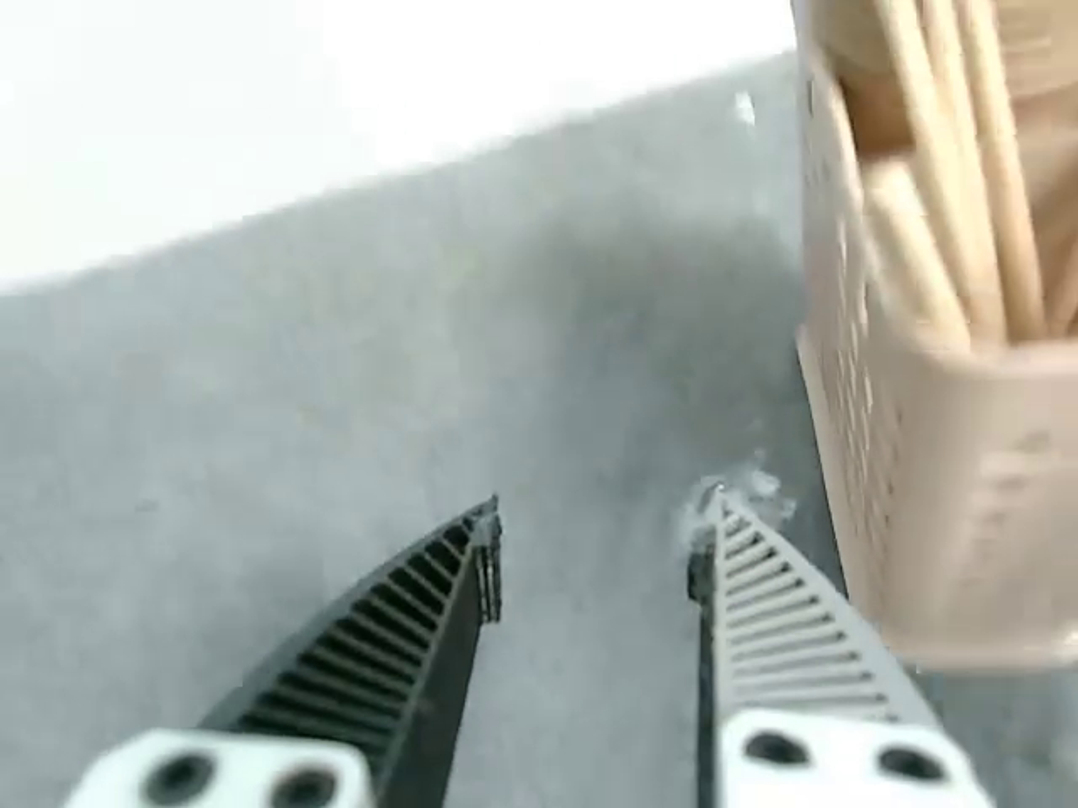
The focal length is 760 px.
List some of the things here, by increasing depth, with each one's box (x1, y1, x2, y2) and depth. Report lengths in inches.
wooden stick: [921, 0, 999, 273]; 5.5 in
beige plastic basket: [798, 27, 1078, 668]; 6.0 in
wooden stick: [876, 0, 1006, 343]; 6.1 in
wooden stick: [953, 0, 1046, 342]; 6.2 in

